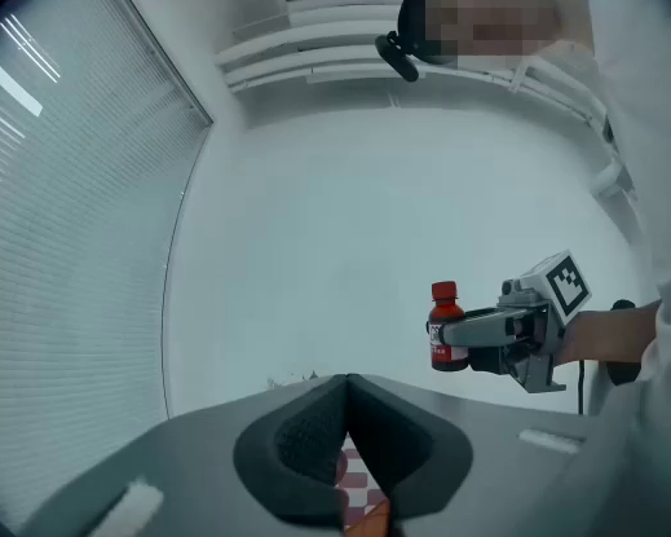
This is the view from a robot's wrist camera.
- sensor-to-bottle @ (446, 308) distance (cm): 20
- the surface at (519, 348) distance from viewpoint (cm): 17
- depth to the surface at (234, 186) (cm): 112
